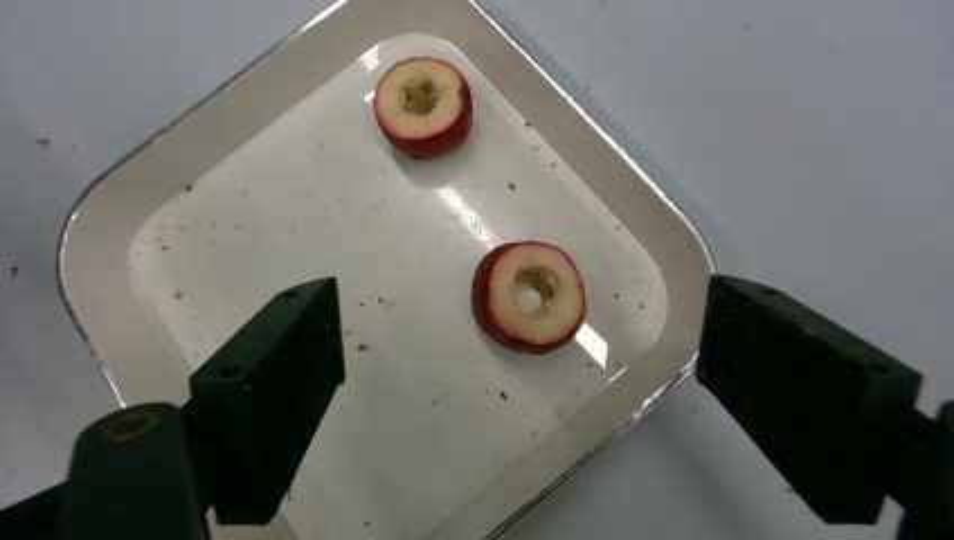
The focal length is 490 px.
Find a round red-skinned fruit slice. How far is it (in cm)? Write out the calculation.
Location: (547, 298)
Endpoints: (528, 241), (528, 352)
Apparent size = 352 - 241 = 111 px
Actual size ≈ 2.8 cm
Depth = focal length * actual size / apparent size = 490 * 2.8 / 111 = 12.4 cm
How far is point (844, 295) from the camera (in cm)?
14.0
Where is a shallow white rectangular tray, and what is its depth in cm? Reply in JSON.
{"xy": [266, 199], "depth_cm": 15.9}
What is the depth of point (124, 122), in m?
0.17
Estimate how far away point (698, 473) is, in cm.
13.4
